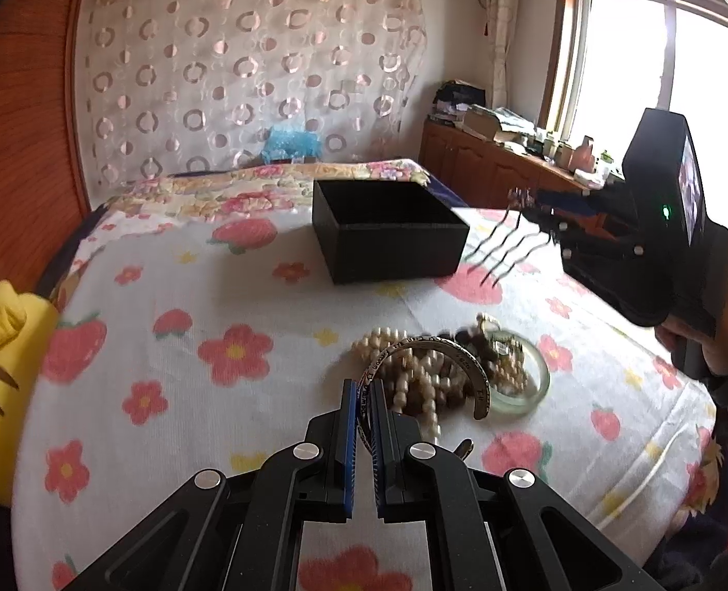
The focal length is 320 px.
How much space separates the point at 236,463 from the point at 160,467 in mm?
47

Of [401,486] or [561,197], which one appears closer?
[401,486]

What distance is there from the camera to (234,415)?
169 millimetres

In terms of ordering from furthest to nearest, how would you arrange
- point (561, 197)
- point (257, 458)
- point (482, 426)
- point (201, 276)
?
point (201, 276) > point (561, 197) > point (482, 426) > point (257, 458)

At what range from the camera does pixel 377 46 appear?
1616mm

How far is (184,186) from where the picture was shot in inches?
44.31

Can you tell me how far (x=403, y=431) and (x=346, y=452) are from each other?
0.065ft

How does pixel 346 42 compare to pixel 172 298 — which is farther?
pixel 346 42

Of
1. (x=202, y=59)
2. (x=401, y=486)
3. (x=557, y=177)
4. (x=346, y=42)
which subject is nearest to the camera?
(x=401, y=486)

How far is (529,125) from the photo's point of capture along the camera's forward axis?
1531mm

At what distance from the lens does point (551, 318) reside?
280mm

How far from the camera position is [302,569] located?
10.6cm

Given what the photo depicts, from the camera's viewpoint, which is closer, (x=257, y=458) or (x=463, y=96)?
(x=257, y=458)

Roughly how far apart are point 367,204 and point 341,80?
1.891 metres

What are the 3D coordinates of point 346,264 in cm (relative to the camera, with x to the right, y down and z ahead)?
(-1.5, -2.6, 26.7)

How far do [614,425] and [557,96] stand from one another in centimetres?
213.2

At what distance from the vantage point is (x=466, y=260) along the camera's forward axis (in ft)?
1.119

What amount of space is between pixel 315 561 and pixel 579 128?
7.552ft

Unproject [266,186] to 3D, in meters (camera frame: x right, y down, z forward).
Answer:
(-0.394, -0.445, 1.197)

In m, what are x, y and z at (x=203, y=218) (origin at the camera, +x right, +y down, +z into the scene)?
(-0.524, -0.257, 0.930)

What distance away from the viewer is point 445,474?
6.7cm

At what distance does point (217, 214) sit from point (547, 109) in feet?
6.439

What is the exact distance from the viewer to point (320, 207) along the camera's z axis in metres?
0.305
